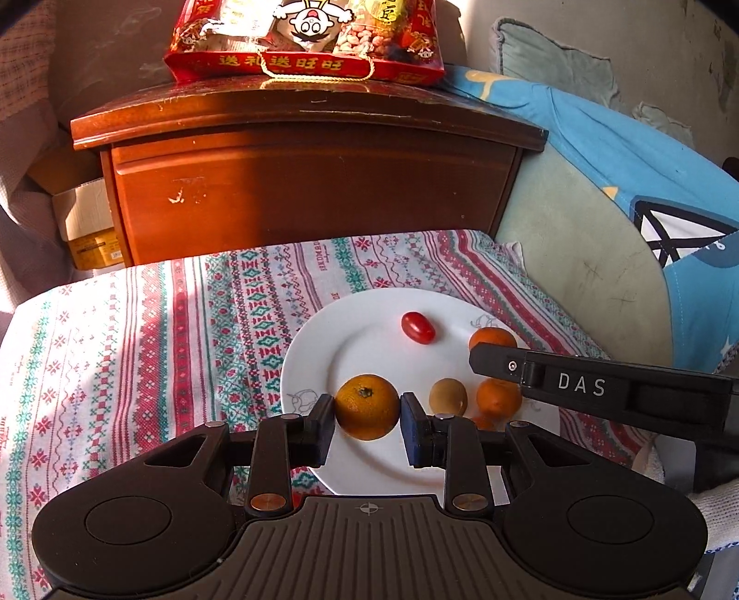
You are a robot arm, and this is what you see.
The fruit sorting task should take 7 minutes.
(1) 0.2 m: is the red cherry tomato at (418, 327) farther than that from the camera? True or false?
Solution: True
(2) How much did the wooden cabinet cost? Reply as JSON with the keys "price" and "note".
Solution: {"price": null, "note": "I can't tell the price from a photo."}
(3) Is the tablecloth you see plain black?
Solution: No, it has a colourful striped pattern on a pale background.
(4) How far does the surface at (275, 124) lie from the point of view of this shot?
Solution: 0.255 m
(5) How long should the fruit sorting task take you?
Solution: 7 minutes
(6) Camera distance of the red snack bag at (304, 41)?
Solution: 0.347 m
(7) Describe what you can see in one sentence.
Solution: A black gripper is positioned around a round orange fruit over a plate of small fruits on a patterned cloth, with a wooden cabinet and a red gift pack behind.
